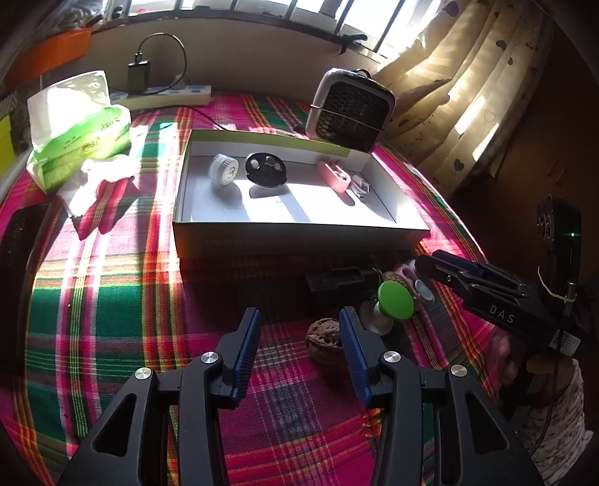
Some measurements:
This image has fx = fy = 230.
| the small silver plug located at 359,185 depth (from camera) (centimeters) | 27.6 |
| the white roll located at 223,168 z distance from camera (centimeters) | 19.3 |
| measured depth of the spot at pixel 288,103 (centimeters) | 47.1 |
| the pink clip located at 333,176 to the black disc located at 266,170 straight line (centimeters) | 8.3 |
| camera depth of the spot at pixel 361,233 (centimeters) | 18.6 |
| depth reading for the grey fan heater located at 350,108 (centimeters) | 28.1 |
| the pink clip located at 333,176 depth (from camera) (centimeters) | 25.8 |
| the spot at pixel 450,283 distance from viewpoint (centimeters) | 16.3 |
